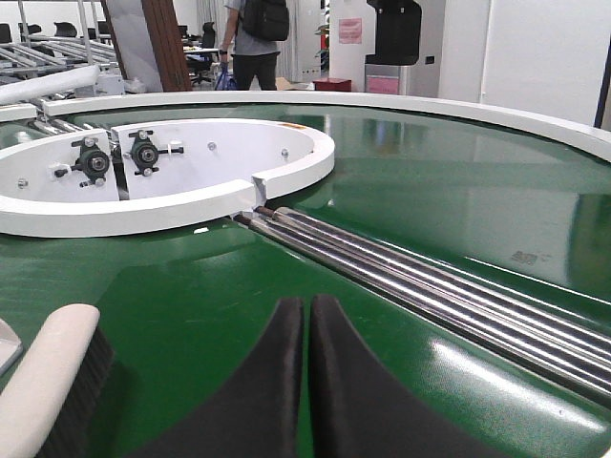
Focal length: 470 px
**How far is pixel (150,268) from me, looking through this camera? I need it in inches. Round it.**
It's about 21 in away.

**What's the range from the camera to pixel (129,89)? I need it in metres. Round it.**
Pixel (129,89) sits about 2.11 m away.

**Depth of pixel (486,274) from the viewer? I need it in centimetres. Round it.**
Looks like 50 cm.

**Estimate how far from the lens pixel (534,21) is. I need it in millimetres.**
About 3201 mm from the camera.

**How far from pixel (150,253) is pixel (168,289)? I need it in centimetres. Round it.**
Looks like 9 cm.

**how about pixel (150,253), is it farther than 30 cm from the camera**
Yes

